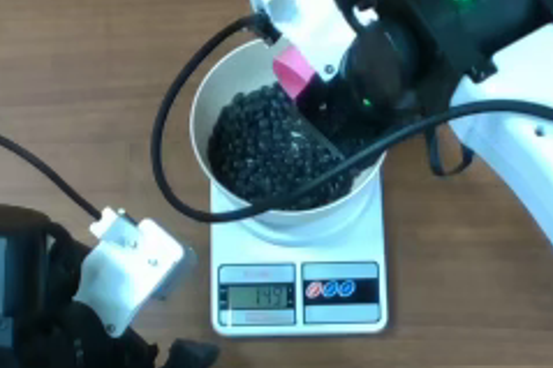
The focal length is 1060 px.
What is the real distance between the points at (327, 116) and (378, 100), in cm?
5.2
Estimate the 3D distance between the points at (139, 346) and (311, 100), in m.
0.197
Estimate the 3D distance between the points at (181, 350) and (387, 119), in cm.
20.9
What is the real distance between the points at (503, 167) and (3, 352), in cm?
30.5
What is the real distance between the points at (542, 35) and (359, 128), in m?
0.197
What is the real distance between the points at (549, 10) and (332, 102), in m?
0.201
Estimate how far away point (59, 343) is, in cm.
67.7
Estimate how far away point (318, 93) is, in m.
0.665
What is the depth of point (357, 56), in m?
0.622
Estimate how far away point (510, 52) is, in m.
0.481
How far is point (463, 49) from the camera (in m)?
0.481
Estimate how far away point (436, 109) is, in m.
0.523
